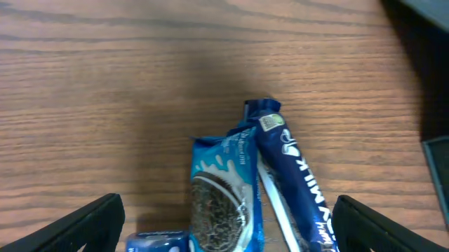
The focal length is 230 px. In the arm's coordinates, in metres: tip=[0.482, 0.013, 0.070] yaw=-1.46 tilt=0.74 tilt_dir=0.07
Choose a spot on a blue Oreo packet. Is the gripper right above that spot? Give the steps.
Blue Oreo packet: pixel (224, 196)
Spot straight below the gripper: (222, 202)
Gap right in the image ≈ 0.001 m
Gap up in the image ≈ 0.004 m
Image right, in the arm's axes = (cos(yaw), sin(yaw)) = (cos(-1.46), sin(-1.46)) = (0.111, -0.994)
Image up, in the arm's axes = (-sin(yaw), cos(yaw)) = (0.994, 0.111)
Move = gap right × image right + gap up × image up = 0.001 × (0.111, -0.994) + 0.004 × (0.994, 0.111) = (0.004, -0.001) m
Goal = tip + move = (0.482, 0.013) + (0.004, -0.001) = (0.486, 0.012) m
Distance to move = √(0.004² + (-0.001)²) = 0.004 m
Lined up (within 0.02 m)? 0.004 < 0.02, so yes
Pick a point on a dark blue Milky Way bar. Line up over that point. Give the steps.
Dark blue Milky Way bar: pixel (295, 183)
Spot straight below the gripper: (222, 202)
Gap right in the image ≈ 0.048 m
Gap up in the image ≈ 0.013 m
Image right, in the arm's axes = (cos(yaw), sin(yaw)) = (cos(-1.46), sin(-1.46)) = (0.111, -0.994)
Image up, in the arm's axes = (-sin(yaw), cos(yaw)) = (0.994, 0.111)
Move = gap right × image right + gap up × image up = 0.048 × (0.111, -0.994) + 0.013 × (0.994, 0.111) = (0.018, -0.046) m
Goal = tip + move = (0.482, 0.013) + (0.018, -0.046) = (0.500, -0.033) m
Distance to move = √(0.018² + (-0.046)²) = 0.049 m
Lined up before the move (within 0.02 m)? 0.049 ≥ 0.02, so no
